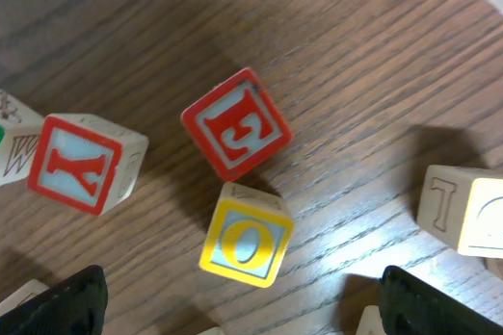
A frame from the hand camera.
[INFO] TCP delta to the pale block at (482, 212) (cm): right: 9 / up: 1 / forward: 3
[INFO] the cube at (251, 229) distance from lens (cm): 12
